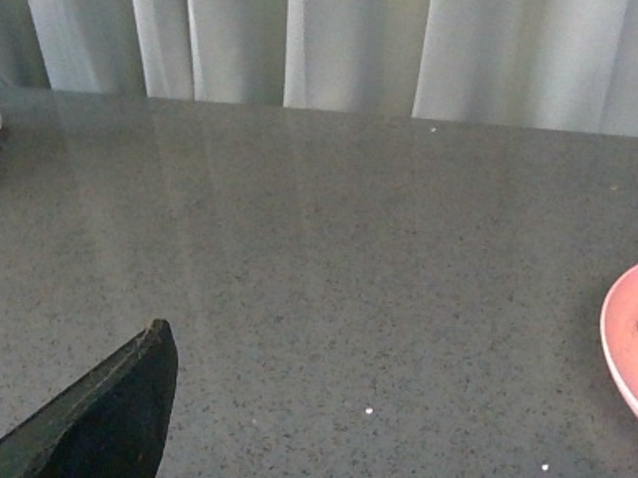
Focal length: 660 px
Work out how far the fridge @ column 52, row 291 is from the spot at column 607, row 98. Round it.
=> no fridge in view
Locate the tabletop and estimate the distance from the camera (inches).
=> column 342, row 267, 21 inches
